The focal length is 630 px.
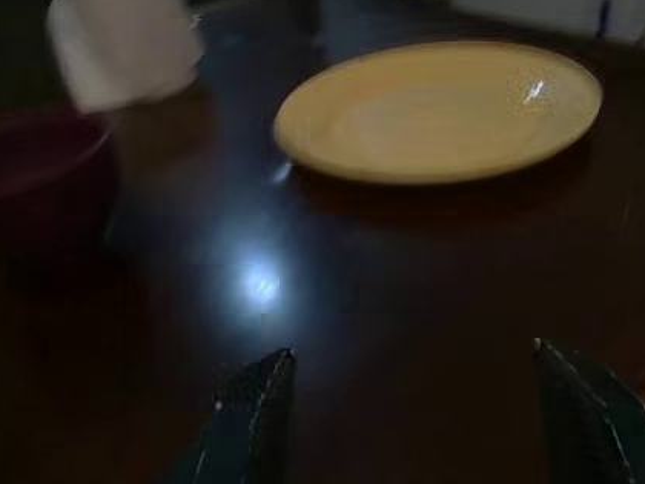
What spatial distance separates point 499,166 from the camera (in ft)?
1.070

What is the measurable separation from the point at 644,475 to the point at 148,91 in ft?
1.715

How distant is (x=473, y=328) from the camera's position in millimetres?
245

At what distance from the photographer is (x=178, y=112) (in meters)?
0.490

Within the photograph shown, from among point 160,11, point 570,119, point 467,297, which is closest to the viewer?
point 467,297

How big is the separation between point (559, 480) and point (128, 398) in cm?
18.8

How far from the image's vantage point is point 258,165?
39.9 cm

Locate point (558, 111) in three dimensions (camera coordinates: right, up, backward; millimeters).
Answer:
(144, 79, -383)

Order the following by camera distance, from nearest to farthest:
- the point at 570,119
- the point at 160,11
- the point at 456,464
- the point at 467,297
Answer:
the point at 456,464 → the point at 467,297 → the point at 570,119 → the point at 160,11

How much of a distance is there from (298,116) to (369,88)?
69 millimetres

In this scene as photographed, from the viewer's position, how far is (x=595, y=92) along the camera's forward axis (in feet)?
1.262

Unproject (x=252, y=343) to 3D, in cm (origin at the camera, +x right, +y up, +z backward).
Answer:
(-2.8, -4.2, -25.7)

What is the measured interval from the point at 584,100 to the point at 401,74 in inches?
5.60

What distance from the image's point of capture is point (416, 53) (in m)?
0.489

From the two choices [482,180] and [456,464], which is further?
[482,180]

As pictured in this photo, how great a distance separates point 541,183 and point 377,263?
10.6 cm

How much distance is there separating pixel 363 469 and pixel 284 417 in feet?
0.362

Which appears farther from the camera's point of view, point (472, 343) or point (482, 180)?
point (482, 180)

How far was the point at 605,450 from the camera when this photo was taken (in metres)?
0.076

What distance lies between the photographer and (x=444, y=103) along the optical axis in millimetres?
434

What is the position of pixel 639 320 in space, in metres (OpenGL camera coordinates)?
(0.123, -0.030, -0.237)

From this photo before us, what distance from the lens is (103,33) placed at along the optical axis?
52.3 centimetres

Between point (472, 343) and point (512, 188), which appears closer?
point (472, 343)
